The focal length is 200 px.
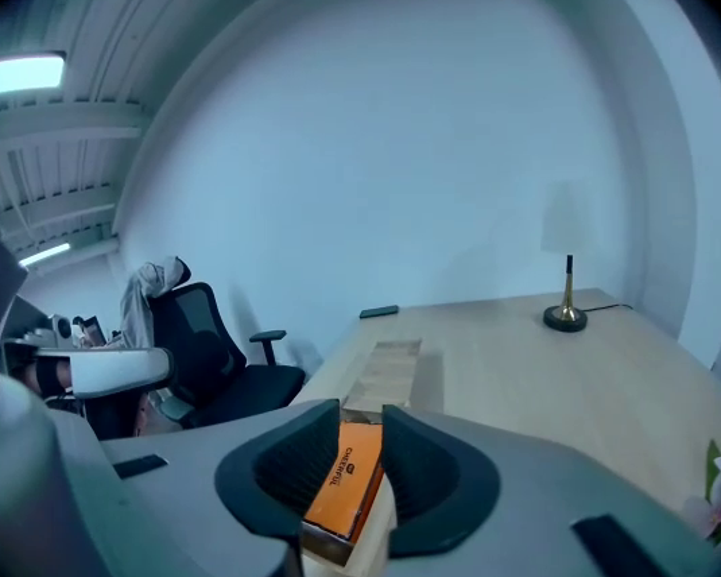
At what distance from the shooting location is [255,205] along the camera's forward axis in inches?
38.96

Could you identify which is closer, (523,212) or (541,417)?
(541,417)

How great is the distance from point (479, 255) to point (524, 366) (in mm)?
460

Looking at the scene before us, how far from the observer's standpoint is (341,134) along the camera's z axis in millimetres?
741

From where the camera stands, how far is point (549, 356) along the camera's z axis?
346mm

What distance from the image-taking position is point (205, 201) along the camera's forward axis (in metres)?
1.13

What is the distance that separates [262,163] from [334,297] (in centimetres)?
78.1

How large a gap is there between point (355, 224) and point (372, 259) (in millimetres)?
164

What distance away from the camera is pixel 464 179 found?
2.105 feet

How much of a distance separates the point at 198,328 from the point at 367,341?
989 millimetres

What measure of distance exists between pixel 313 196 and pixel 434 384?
0.86 m

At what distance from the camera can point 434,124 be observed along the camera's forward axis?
0.62m

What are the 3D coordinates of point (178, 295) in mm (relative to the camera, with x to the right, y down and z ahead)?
(-1004, 25, 913)

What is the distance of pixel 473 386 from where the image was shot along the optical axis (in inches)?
13.80

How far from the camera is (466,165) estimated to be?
0.62 metres

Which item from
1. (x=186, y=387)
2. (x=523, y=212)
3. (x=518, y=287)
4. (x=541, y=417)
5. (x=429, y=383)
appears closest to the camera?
(x=541, y=417)

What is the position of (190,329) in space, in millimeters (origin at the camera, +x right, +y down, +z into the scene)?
(-939, 212, 926)

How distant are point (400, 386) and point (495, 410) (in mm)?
178

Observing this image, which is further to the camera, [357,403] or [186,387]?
[186,387]

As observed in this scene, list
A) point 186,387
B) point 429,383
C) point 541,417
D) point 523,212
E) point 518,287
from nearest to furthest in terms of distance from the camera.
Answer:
point 541,417
point 429,383
point 523,212
point 518,287
point 186,387

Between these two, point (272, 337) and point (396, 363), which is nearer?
point (396, 363)

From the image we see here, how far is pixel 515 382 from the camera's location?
1.052 ft

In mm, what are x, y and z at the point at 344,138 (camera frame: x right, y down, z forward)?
(-69, -621, 743)
